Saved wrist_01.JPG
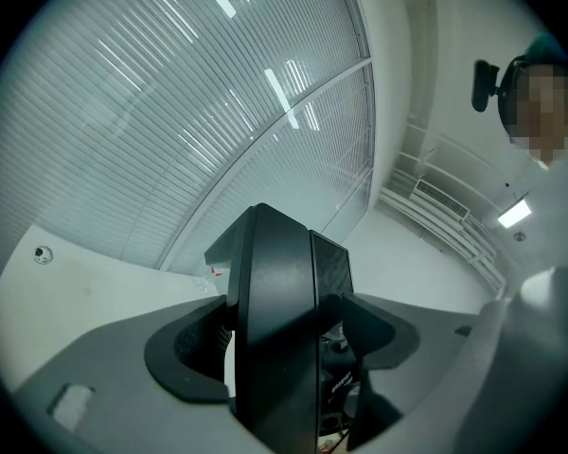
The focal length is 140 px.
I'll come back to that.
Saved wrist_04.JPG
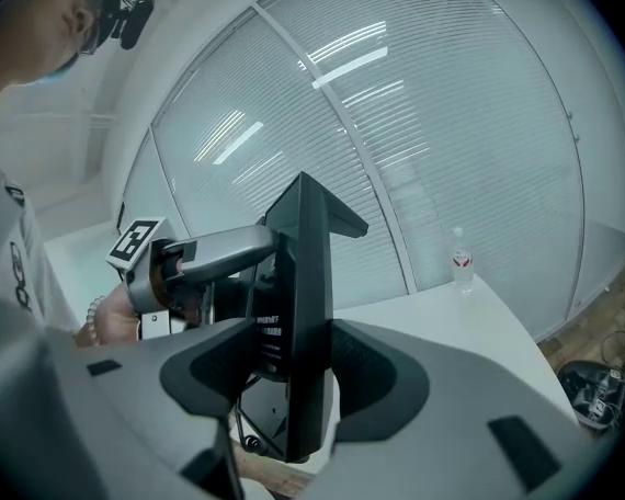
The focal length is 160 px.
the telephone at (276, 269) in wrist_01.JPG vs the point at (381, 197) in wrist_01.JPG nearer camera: telephone at (276, 269) in wrist_01.JPG
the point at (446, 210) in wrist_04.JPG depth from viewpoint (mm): 499
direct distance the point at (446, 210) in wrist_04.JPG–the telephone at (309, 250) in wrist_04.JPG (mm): 632
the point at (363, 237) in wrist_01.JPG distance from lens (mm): 2262
